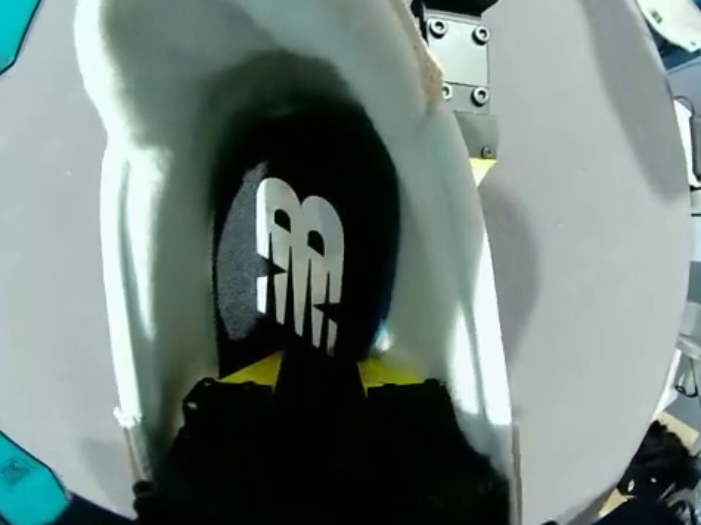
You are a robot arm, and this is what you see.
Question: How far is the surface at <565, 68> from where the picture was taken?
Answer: 133 millimetres

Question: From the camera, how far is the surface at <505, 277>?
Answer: 144 millimetres

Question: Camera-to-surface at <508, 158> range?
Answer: 137 millimetres

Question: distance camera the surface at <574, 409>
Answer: 158 millimetres

